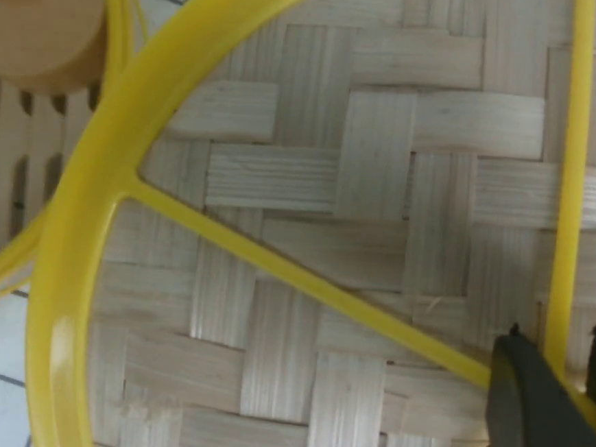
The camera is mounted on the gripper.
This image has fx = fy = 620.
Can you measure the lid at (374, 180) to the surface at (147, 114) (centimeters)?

5.6cm

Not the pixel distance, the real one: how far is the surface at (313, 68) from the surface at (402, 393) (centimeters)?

7.8cm

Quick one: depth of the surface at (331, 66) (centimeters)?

14.8cm

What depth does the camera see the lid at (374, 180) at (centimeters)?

14.5cm

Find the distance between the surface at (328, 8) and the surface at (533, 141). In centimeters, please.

5.7cm

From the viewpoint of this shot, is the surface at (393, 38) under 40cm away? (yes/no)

yes

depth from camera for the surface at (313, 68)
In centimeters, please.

14.8cm

